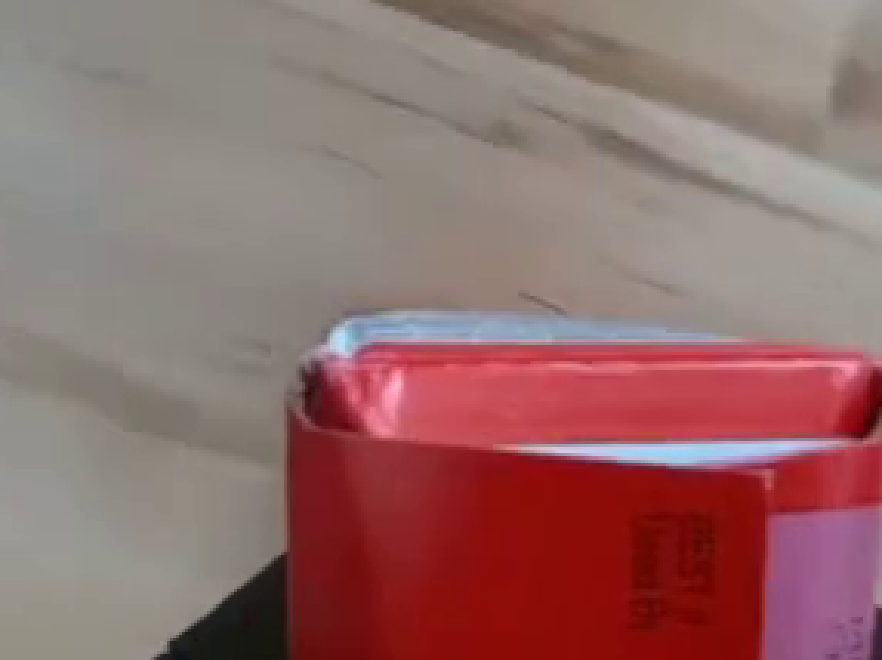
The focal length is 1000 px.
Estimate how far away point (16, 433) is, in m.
0.214
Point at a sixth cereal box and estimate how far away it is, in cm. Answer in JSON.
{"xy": [581, 649], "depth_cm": 6.3}
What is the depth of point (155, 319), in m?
0.211
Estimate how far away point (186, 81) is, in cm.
20.4
